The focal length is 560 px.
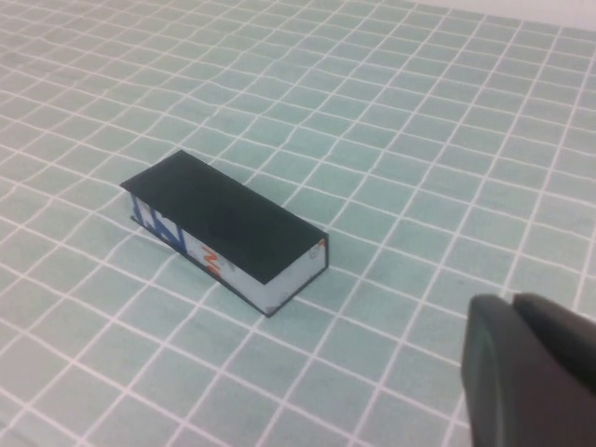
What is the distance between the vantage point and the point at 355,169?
1.765 feet

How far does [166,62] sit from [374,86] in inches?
10.62

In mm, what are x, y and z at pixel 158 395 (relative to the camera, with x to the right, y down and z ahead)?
(-88, 103, 366)

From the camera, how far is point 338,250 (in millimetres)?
457

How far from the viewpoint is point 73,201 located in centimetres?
51.2

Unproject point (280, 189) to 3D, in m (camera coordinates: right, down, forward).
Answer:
(-0.014, -0.042, 0.518)

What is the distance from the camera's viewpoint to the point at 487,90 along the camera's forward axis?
0.642 metres

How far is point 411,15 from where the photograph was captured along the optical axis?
2.663ft

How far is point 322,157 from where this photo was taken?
553mm

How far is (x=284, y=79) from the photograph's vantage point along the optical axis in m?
0.678

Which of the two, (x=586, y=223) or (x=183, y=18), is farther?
(x=183, y=18)

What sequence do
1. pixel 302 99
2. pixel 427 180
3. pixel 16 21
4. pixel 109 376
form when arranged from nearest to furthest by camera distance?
1. pixel 109 376
2. pixel 427 180
3. pixel 302 99
4. pixel 16 21

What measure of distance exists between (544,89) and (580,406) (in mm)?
640

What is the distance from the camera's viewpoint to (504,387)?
82mm

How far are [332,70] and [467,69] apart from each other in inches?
6.36

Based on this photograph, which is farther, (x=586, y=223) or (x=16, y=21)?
(x=16, y=21)

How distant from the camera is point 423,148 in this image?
22.09 inches

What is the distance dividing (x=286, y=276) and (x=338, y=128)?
0.243 metres

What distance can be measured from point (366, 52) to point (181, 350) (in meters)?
0.490

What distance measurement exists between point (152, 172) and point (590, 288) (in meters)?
0.353

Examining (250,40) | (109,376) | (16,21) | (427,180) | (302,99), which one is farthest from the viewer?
(16,21)

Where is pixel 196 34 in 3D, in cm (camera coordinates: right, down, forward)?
(-13.7, -27.8, 78.7)

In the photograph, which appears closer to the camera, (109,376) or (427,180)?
(109,376)
